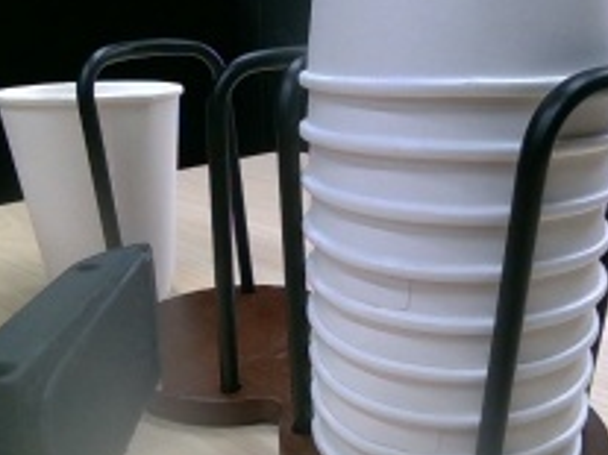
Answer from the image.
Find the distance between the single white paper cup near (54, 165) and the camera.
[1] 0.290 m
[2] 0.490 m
1
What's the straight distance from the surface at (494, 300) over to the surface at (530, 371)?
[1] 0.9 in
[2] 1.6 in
1
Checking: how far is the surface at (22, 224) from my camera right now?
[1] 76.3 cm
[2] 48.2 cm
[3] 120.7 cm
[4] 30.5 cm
2
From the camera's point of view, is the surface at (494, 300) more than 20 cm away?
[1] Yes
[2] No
2
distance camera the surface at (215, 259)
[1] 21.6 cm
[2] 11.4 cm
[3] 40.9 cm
1
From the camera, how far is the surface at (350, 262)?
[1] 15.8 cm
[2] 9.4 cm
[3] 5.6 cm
1
